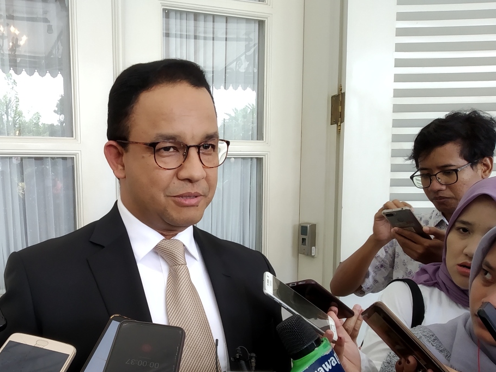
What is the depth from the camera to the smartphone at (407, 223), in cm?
107.2
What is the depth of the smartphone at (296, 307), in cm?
70.8
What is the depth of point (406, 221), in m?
1.067
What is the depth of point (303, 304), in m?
0.704
